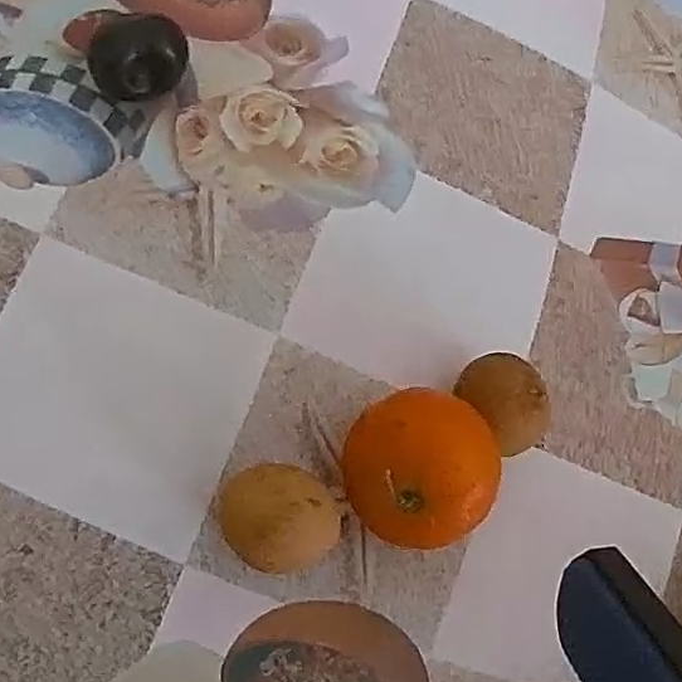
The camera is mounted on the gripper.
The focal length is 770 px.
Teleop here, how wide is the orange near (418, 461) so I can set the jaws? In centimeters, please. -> Close to 3.6 cm.
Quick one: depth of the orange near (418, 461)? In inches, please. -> Estimated at 6.3 in.
